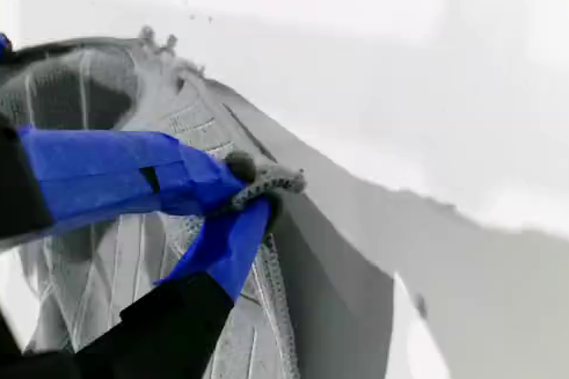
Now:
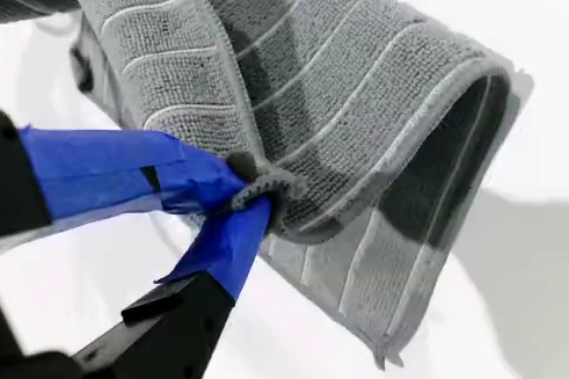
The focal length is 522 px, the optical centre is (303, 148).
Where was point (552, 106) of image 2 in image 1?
out of view
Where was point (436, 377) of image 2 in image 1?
out of view
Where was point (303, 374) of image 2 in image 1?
out of view
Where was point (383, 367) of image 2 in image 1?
out of view
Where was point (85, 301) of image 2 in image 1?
out of view
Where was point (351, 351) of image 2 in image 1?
out of view
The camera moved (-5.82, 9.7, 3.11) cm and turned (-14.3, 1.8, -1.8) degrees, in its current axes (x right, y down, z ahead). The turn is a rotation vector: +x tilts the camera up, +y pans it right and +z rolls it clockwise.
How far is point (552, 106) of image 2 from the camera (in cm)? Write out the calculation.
Match in image 1: out of view, so can't triangulate
Depth ≈ 17.3 cm
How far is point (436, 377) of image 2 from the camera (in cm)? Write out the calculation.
Match in image 1: out of view, so can't triangulate
Depth ≈ 21.8 cm
